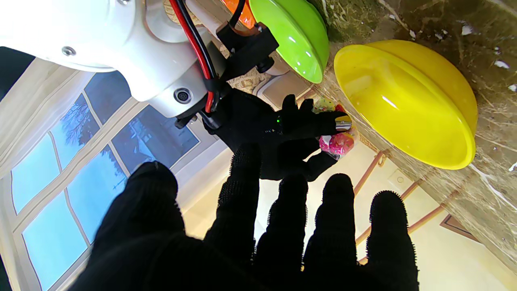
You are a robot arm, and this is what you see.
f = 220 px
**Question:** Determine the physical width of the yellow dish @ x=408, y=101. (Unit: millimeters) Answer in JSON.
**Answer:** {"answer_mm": 121}

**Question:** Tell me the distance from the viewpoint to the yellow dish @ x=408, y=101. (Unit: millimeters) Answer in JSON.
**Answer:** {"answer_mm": 230}

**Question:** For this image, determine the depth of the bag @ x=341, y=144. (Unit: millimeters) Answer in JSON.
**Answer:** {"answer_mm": 200}

